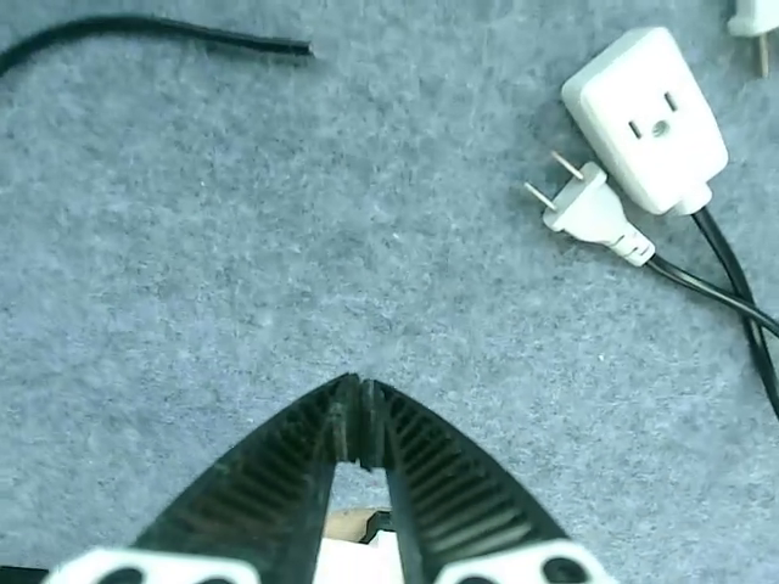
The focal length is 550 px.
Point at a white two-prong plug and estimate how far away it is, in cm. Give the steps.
Position in the image: (586, 209)
Edges: (564, 231), (616, 196)
Apparent span = √((616 - 564)² + (231 - 196)²) = 63 px
Actual span ≈ 1.9 cm
Distance = focal length × actual span / apparent span = 550 × 1.9 / 63 = 16.6 cm
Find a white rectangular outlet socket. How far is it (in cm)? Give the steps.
Position in the image: (639, 108)
Edges: (605, 50), (704, 204)
Apparent span = √((704 - 605)² + (204 - 50)²) = 183 px
Actual span ≈ 5.8 cm
Distance = focal length × actual span / apparent span = 550 × 5.8 / 183 = 17.4 cm
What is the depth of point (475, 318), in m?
0.205
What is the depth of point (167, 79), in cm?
17.5
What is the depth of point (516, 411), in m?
0.219
